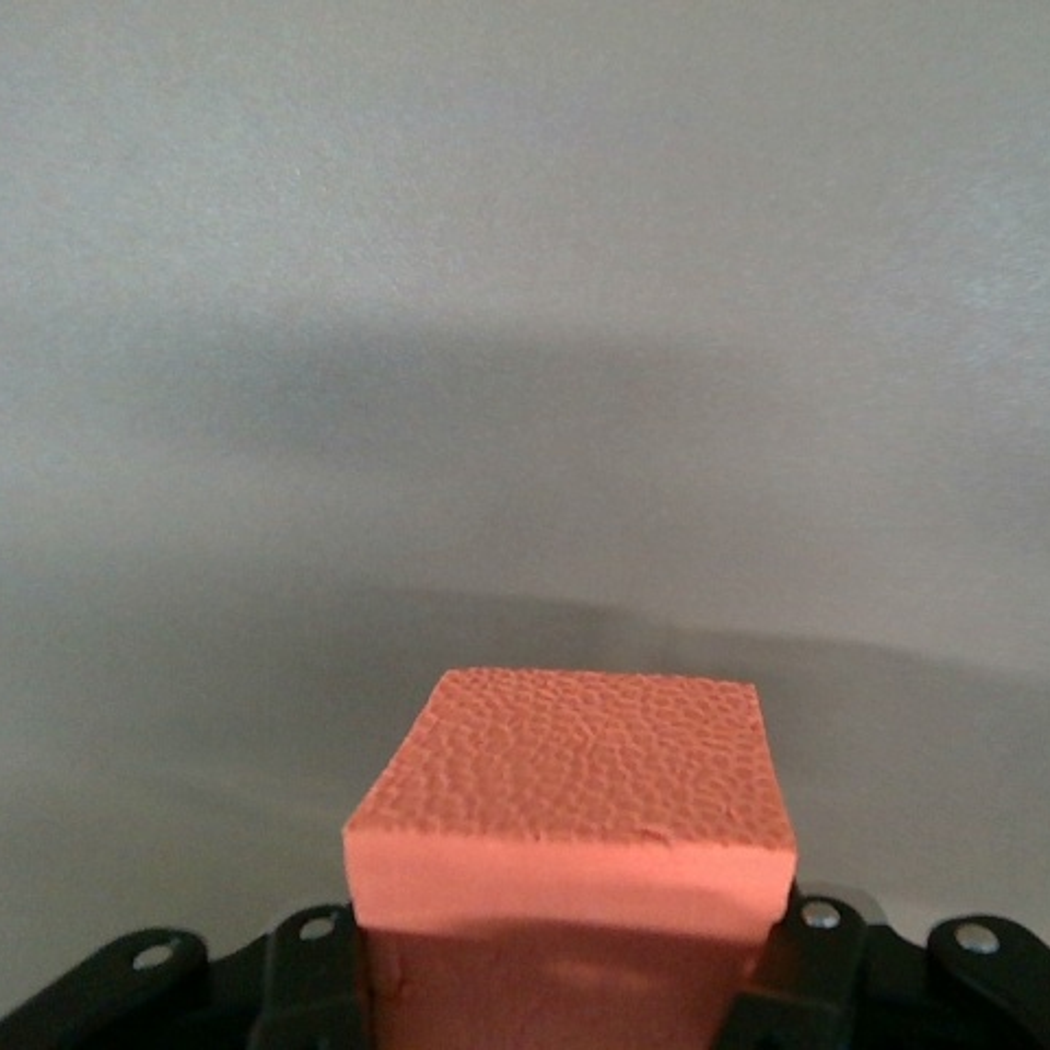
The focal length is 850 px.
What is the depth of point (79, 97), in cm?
21.5
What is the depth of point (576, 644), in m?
0.223
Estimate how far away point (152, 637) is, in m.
0.245
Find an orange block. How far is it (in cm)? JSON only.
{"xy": [569, 852], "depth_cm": 11.2}
